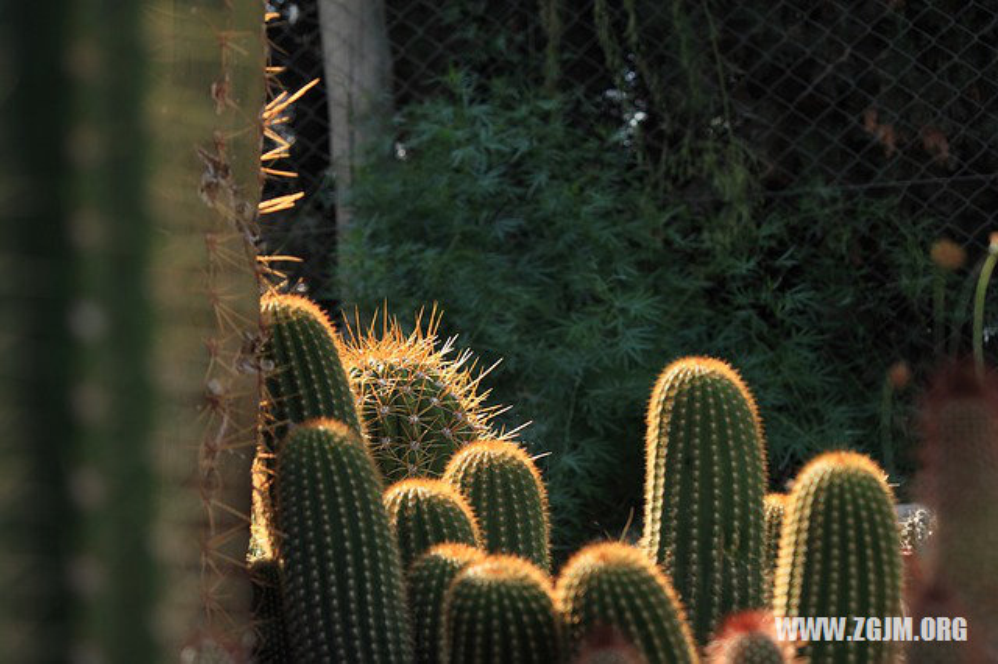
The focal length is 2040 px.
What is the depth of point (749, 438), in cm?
182.4
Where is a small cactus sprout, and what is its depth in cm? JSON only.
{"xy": [705, 488], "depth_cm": 180.9}
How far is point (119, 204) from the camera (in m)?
1.32
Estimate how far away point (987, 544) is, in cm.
153.6
